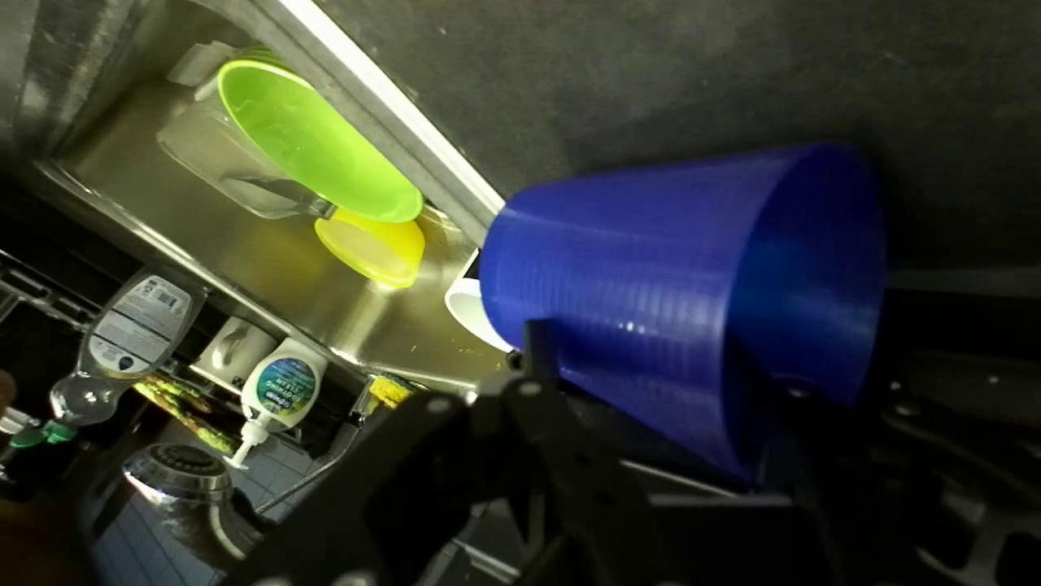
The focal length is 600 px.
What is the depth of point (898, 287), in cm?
18.4
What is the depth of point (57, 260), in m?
0.76
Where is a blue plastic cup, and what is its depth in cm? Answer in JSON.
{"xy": [673, 259], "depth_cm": 13.1}
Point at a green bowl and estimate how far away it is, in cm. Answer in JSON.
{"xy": [287, 119], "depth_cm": 39.0}
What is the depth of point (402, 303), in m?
0.71
